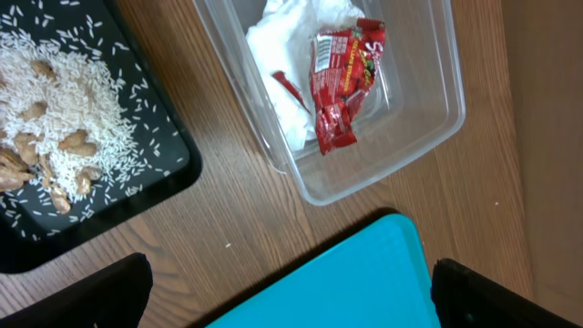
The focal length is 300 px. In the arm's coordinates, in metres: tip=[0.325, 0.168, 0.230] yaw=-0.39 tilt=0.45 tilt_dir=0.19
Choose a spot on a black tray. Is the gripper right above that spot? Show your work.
Black tray: pixel (56, 233)
Spot straight below the gripper: (208, 151)
Gap right in the image: about -0.142 m
Gap up in the image: about -0.070 m
Image right, in the arm's axes = (cos(yaw), sin(yaw)) = (cos(-0.39), sin(-0.39)) = (0.925, -0.380)
Image up, in the arm's axes = (-sin(yaw), cos(yaw)) = (0.380, 0.925)
Move = gap right * image right + gap up * image up = -0.142 * (0.925, -0.380) + (-0.070) * (0.380, 0.925) = (-0.158, -0.011) m
New position = tip + move = (0.325, 0.168) + (-0.158, -0.011) = (0.167, 0.157) m
Distance to move = sqrt((-0.158)^2 + (-0.011)^2) = 0.158 m
Lined up (within 0.02 m)? 0.158 >= 0.02, so no
